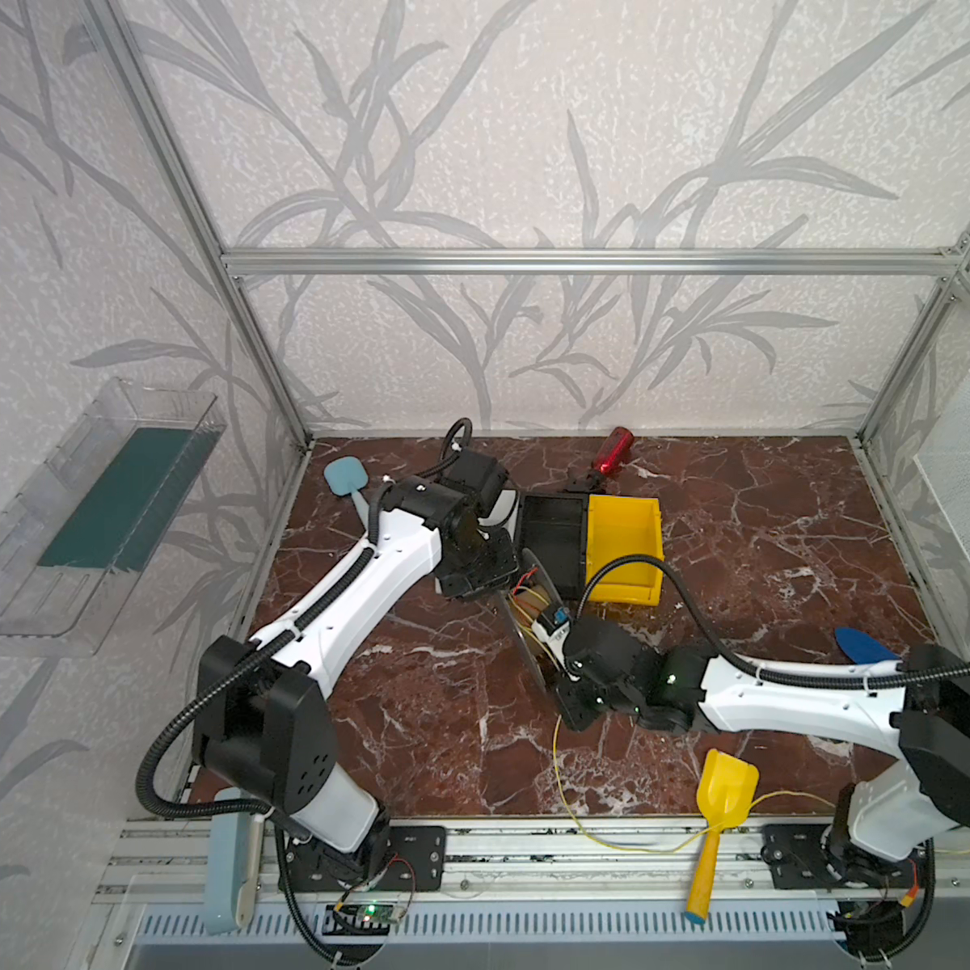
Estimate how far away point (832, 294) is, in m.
1.044
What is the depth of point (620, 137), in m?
0.848
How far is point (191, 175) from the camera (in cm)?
86.1
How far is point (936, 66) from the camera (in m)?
0.783
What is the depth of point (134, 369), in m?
0.806
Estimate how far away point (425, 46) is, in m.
0.762
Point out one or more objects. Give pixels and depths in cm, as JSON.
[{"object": "yellow plastic scoop", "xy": [727, 782], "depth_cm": 80.4}, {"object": "red handled screwdriver", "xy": [617, 446], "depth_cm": 116.8}]
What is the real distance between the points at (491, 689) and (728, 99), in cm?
90.2
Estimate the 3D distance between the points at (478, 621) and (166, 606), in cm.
45.5
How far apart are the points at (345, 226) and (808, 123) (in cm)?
70.5
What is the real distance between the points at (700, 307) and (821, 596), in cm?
54.4
